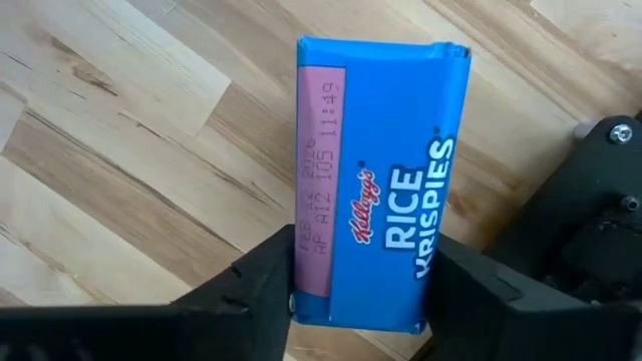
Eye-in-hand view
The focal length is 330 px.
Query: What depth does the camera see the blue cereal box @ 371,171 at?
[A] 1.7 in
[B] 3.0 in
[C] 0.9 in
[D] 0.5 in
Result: B
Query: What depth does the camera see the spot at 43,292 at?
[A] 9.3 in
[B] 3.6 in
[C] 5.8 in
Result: A
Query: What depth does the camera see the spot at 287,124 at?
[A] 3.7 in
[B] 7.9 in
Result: B
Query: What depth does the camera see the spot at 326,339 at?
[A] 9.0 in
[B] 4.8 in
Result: A
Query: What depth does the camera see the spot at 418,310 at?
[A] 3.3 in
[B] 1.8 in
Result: A
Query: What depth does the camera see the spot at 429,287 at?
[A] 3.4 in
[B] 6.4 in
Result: A
